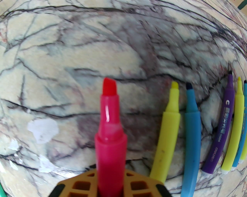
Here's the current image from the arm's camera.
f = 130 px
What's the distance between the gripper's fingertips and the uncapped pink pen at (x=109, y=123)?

5.3 cm.

